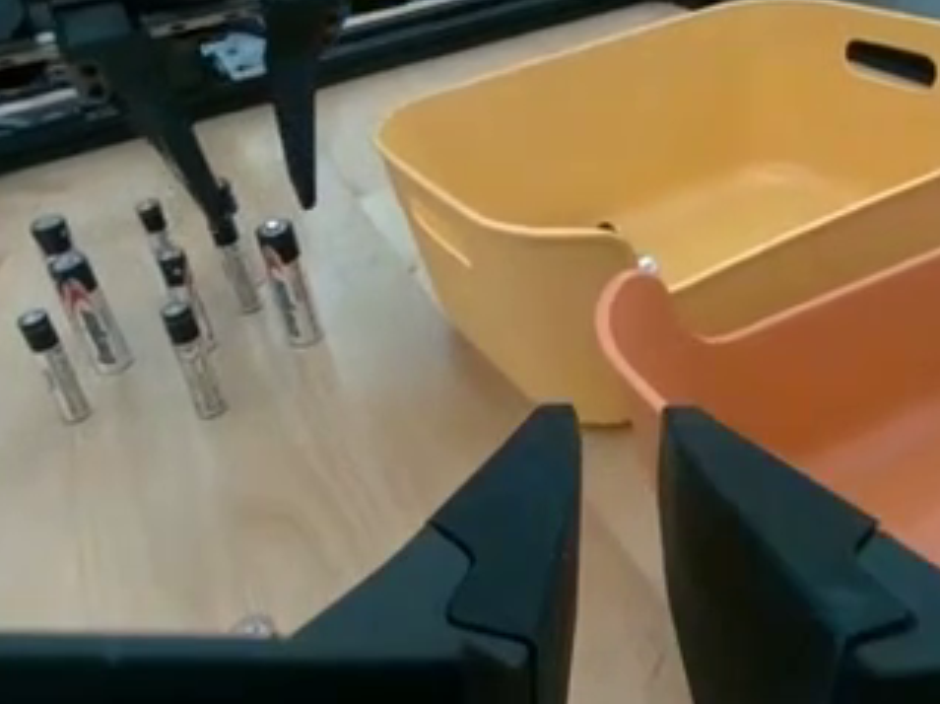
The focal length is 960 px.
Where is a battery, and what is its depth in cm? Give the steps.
Position in the image: (84, 297)
Edges: (64, 256), (115, 370)
Apparent size = sqrt((115 - 64)**2 + (370 - 256)**2) = 125 px
Actual size ~ 5.0 cm
Distance = focal length * actual size / apparent size = 960 * 5.0 / 125 = 38.4 cm
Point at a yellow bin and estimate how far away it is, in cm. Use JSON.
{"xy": [740, 149], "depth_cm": 42.8}
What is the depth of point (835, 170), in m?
0.403
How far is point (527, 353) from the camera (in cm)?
29.1
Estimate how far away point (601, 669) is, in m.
0.224
